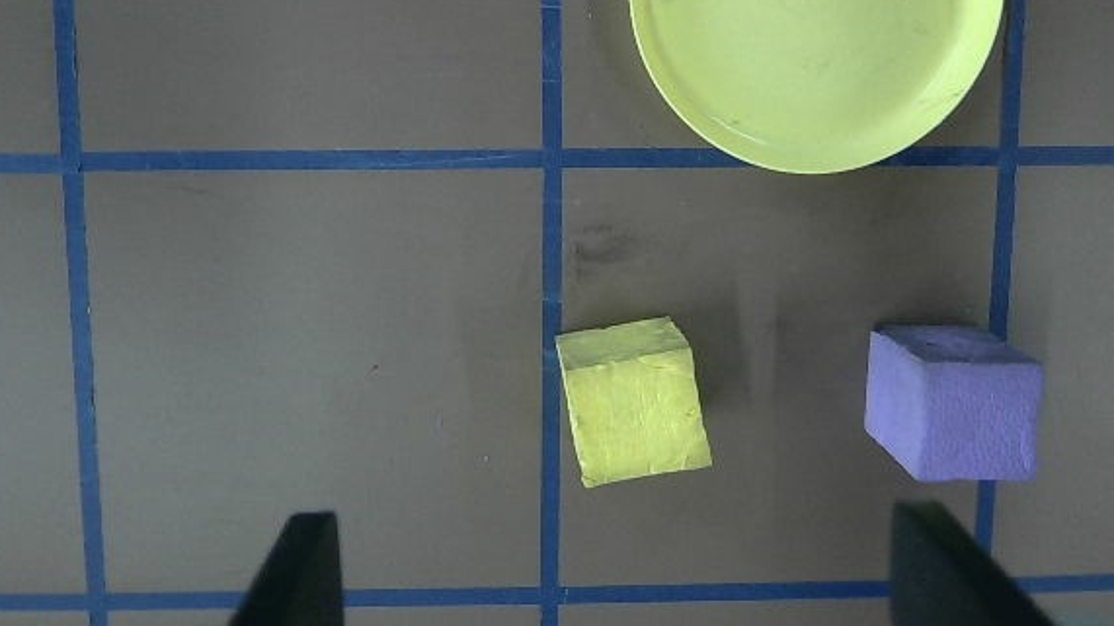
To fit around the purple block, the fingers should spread 8.2 centimeters.
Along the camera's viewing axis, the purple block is 42.0 centimeters out.
